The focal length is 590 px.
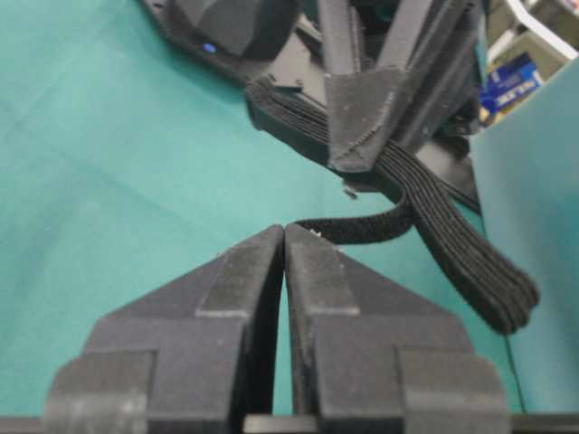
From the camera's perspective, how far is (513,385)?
54.5 centimetres

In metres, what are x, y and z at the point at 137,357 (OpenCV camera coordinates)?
(-0.020, 0.018, 0.079)

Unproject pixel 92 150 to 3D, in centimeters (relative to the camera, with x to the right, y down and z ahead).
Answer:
(-14.1, -5.5, 42.4)

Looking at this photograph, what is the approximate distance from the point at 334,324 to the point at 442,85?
13.0 cm

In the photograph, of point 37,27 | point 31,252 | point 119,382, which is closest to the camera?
point 119,382

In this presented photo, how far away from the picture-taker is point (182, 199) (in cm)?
44.5

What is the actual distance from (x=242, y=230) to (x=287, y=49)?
310 millimetres

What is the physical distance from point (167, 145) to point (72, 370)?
415 mm

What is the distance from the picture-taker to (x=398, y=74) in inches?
6.69

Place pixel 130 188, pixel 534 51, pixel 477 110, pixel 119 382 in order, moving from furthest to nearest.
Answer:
pixel 534 51 > pixel 130 188 > pixel 477 110 > pixel 119 382

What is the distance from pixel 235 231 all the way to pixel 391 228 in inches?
12.09

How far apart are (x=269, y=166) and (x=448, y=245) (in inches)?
16.26

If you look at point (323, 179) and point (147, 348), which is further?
point (323, 179)

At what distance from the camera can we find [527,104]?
769mm

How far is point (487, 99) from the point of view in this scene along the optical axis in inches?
96.26

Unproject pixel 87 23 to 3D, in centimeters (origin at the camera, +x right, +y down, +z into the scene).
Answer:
(-17.9, -18.1, 52.5)

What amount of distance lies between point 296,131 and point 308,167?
404 mm

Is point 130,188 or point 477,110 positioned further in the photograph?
point 130,188

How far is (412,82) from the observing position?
175mm

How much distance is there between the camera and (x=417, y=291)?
55.3cm

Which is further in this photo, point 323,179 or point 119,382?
point 323,179

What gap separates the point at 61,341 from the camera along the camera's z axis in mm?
314

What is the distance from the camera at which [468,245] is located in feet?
0.45
